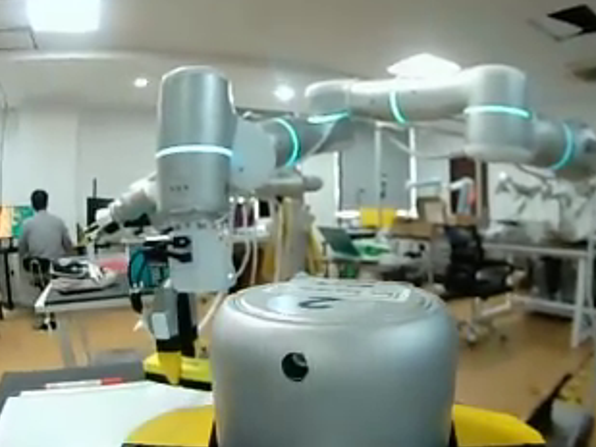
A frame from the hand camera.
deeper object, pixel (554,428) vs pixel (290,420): Pixel (554,428).
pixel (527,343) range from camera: 2.62 m.
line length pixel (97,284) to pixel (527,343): 2.84 m.
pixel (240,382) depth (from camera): 0.07 m.
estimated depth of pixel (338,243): 2.66 m.
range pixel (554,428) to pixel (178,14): 3.54 m.
